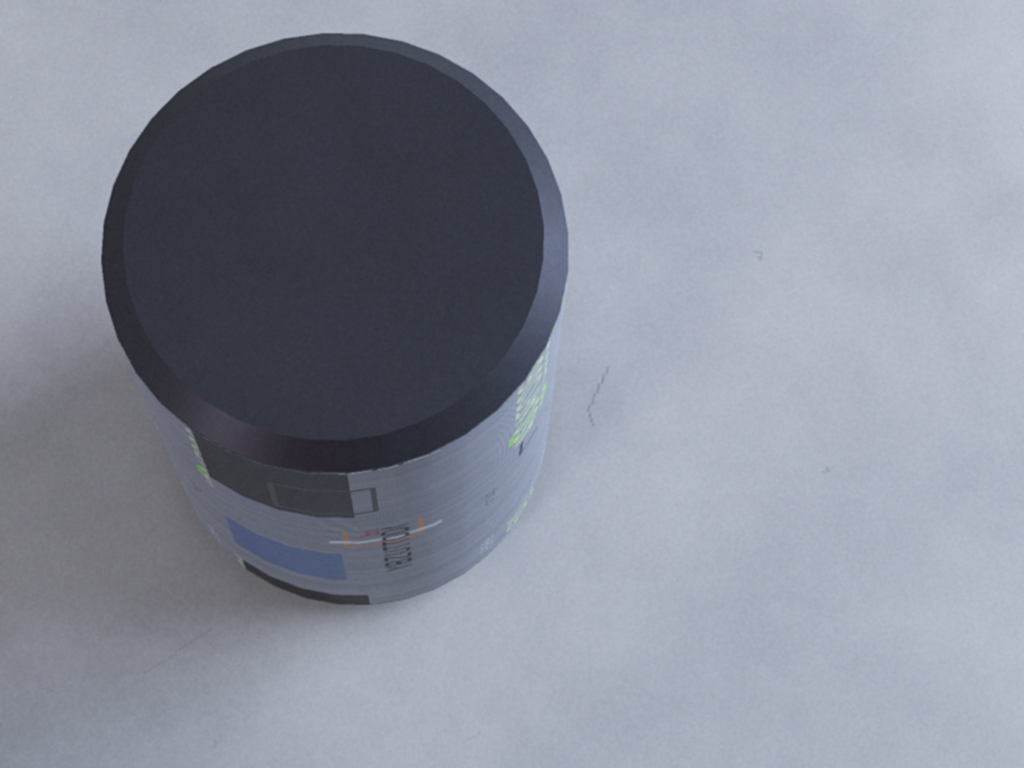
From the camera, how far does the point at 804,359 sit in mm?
491

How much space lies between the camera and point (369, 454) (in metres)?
0.372

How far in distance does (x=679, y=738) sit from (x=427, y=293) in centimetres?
13.1

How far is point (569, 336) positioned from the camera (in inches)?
19.36

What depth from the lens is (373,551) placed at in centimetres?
42.7

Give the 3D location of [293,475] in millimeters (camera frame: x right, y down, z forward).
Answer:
(-34, 14, 377)

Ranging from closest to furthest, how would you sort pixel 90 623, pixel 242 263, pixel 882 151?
pixel 242 263, pixel 90 623, pixel 882 151

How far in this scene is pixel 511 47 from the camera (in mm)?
510

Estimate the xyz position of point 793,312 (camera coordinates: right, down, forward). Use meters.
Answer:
(0.057, -0.015, 0.494)

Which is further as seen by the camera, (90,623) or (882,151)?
(882,151)

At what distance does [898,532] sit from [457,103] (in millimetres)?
147

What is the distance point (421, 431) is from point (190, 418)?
36mm

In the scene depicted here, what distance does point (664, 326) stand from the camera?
1.616 feet

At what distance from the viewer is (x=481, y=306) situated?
0.377 metres

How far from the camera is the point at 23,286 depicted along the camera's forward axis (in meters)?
0.492

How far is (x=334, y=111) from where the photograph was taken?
386 millimetres

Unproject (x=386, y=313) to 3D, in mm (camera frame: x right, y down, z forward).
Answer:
(-19, -11, 376)

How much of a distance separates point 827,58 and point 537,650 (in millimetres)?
140

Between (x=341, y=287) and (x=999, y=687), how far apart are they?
0.171 meters

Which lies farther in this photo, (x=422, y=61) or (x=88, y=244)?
(x=88, y=244)

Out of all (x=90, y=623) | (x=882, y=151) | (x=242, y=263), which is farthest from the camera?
(x=882, y=151)

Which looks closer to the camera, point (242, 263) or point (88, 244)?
point (242, 263)

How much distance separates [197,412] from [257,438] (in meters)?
0.010
